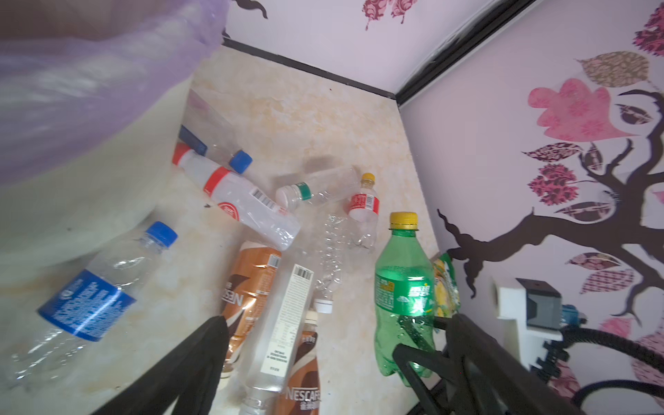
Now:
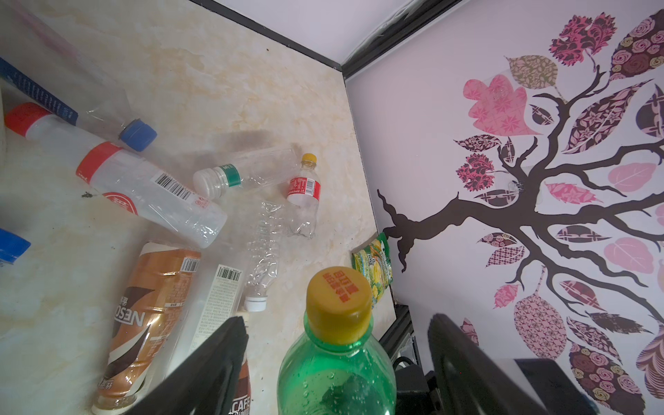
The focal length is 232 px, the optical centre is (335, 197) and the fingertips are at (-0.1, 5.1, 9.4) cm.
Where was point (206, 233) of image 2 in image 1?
[286, 237]
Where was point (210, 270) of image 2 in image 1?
[288, 270]
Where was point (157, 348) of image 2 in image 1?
[250, 327]
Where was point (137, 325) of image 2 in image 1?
[237, 305]
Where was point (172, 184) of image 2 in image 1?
[263, 197]
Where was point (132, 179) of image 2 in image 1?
[237, 192]
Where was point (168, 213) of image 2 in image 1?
[259, 220]
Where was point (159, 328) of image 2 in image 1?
[252, 310]
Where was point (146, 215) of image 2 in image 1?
[244, 221]
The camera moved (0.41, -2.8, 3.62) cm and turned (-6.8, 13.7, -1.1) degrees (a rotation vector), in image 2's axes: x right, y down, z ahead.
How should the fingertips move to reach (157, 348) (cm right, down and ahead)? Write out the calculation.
Match in image 1: (250, 327)
Lens distortion: small
Corrected for the turn = (250, 327) rotated by (6.8, -13.7, 1.1) degrees = (185, 304)
Shift in y = 304 - 348 = -44 px
Pixels from centre = 304 - 197 = 107 px
Depth = (focal length × move down - pixels from centre × move ahead) / shift = (232 × (-2.8) - 107 × 3.62) / (-44) = (-649.6 - 387.34) / (-44) = -1036.94 / (-44) = 23.6 cm
Right of the camera ≈ -18.2 cm
Down from the camera ≈ 14.4 cm
Offset = (right, down, depth) - fingertips = (-18.2, 14.4, 23.6) - (-0.1, 5.1, 9.4) = (-18.1, 9.3, 14.2) cm
Between the fingers? no
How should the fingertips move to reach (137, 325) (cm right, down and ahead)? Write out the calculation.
Match in image 1: (237, 305)
Lens distortion: small
Corrected for the turn = (237, 305) rotated by (6.8, -13.7, 1.1) degrees = (168, 283)
Shift in y = 283 - 325 = -42 px
Pixels from centre = 283 - 197 = 86 px
Depth = (focal length × move down - pixels from centre × move ahead) / shift = (232 × (-2.8) - 86 × 3.62) / (-42) = (-649.6 - 311.32) / (-42) = -960.92 / (-42) = 22.9 cm
Right of the camera ≈ -19.6 cm
Down from the camera ≈ 11.9 cm
Offset = (right, down, depth) - fingertips = (-19.6, 11.9, 22.9) - (-0.1, 5.1, 9.4) = (-19.5, 6.8, 13.5) cm
Between the fingers? no
